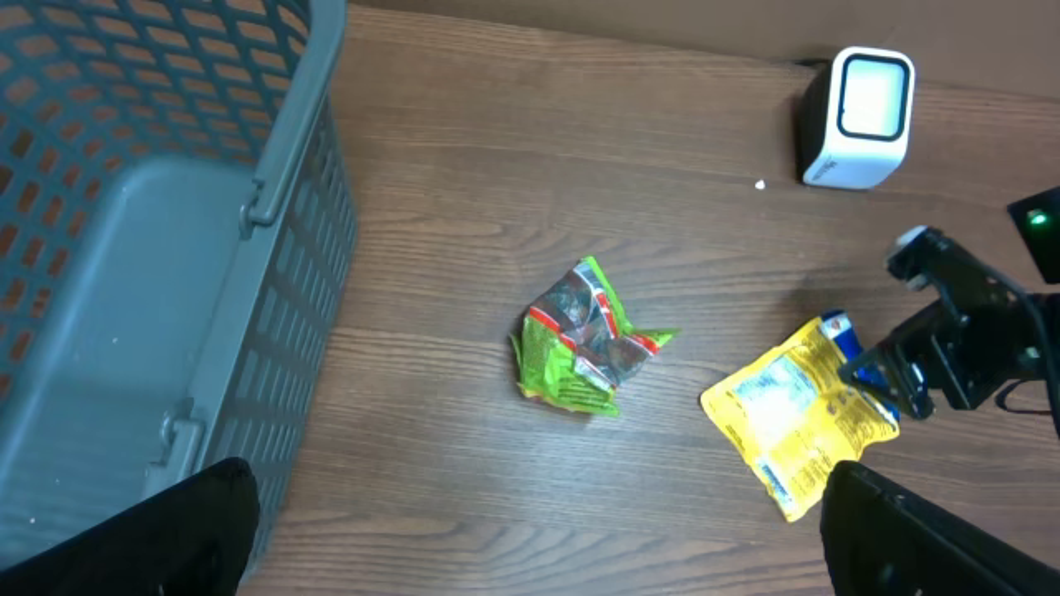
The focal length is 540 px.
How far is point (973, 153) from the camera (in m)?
0.63
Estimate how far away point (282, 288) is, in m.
0.32
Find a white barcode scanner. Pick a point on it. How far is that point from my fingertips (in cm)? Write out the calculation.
Where the fingertips would meet: pixel (528, 489), depth ≈ 9.5 cm
White barcode scanner: pixel (855, 108), depth ≈ 54.5 cm
Forward = object depth − fingertip depth = 54.5 − 9.5 = 45.0 cm
Right of the fingertips ≈ 33.0 cm
Down from the fingertips ≈ -22.9 cm
Total distance = √(forward² + right² + down²) = √(45.0² + 33.0² + (-22.9)²) = 60.3 cm
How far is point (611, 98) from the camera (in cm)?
61.0
